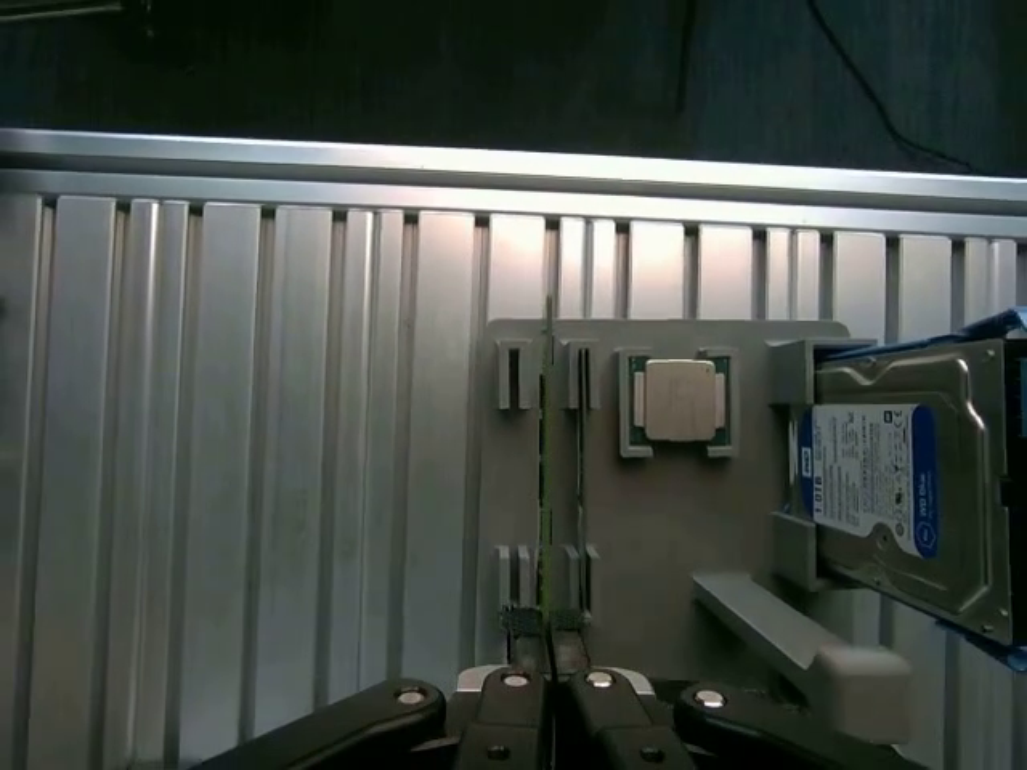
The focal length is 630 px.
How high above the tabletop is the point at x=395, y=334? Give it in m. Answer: about 0.000 meters
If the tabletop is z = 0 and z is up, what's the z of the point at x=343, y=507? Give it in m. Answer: about 0.000 meters
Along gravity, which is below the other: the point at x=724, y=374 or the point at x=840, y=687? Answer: the point at x=724, y=374
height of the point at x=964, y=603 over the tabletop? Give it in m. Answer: about 0.138 meters
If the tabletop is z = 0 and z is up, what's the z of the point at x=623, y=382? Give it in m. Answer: about 0.020 meters
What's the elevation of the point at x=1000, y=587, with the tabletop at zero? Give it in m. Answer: about 0.153 meters
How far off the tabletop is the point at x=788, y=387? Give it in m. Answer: about 0.028 meters
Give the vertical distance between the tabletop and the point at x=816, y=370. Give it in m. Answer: about 0.045 meters
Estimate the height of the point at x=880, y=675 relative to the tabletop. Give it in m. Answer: about 0.145 meters
